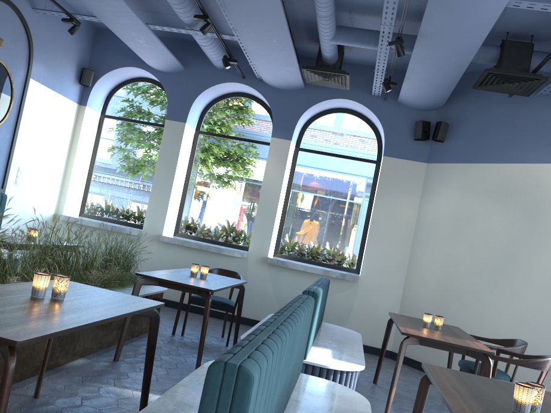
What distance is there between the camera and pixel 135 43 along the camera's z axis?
268 inches

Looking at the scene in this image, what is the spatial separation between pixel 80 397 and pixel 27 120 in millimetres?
4657

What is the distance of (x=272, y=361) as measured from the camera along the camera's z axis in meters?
1.61

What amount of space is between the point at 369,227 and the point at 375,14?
9.76 feet

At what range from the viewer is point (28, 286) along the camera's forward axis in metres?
2.82

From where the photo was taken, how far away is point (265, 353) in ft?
4.98

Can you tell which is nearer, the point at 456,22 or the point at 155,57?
the point at 456,22

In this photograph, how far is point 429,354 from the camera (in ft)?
21.7

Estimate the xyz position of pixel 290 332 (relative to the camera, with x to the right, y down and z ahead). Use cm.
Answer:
(6, 49, 205)

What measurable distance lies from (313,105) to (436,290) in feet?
9.93

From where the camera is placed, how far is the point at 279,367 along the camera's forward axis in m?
1.84

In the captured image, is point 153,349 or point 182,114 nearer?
point 153,349

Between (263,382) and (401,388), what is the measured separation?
14.8ft

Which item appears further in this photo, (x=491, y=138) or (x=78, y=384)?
(x=491, y=138)

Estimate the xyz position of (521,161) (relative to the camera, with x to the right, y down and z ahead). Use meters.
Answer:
(2.84, -0.52, 6.19)

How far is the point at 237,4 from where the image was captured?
5.08 m

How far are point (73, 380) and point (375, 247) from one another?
15.0 feet

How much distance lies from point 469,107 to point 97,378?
18.0 ft

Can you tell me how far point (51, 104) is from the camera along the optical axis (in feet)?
24.1

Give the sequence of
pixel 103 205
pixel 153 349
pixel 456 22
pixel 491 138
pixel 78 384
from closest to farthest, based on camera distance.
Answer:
pixel 153 349 < pixel 78 384 < pixel 456 22 < pixel 491 138 < pixel 103 205

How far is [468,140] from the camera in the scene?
681cm

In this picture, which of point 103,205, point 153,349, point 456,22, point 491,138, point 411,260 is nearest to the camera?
point 153,349

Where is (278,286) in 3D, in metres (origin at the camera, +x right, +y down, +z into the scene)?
(0.04, 1.12, 7.39)
